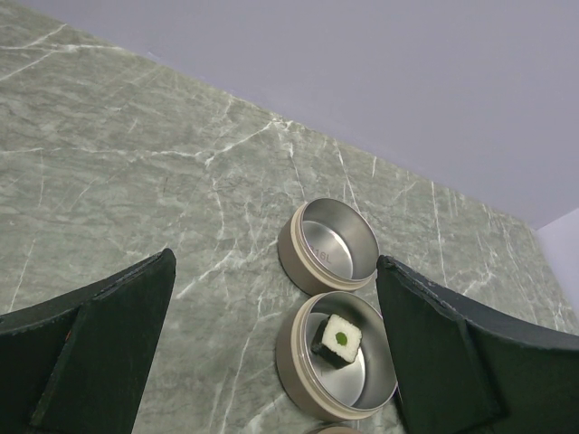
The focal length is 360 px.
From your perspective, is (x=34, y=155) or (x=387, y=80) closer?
(x=34, y=155)

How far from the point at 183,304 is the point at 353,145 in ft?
1.42

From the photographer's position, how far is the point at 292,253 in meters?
0.38

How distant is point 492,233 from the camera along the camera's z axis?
2.379 feet

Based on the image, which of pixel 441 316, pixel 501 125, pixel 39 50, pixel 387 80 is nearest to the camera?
pixel 441 316

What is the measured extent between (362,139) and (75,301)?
1.950 feet

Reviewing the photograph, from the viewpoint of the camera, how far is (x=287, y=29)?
0.48 metres

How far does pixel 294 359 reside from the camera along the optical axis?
0.31 meters

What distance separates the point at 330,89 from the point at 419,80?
0.452ft

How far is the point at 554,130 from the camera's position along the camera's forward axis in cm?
63.3

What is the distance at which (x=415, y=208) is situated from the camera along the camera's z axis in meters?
0.62

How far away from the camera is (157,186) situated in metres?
0.38

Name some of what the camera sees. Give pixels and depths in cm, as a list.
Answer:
- grey marble worktop (136, 163): 38.6 cm
- empty round metal tin (330, 244): 45.1 cm

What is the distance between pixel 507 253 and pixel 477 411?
0.76m

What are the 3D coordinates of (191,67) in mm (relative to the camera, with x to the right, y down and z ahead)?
(-139, -219, 507)

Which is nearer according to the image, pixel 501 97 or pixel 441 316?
pixel 441 316

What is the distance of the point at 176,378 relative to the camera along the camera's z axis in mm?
291

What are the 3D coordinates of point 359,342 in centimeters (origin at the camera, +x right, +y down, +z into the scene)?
(7.4, 12.7, 36.5)
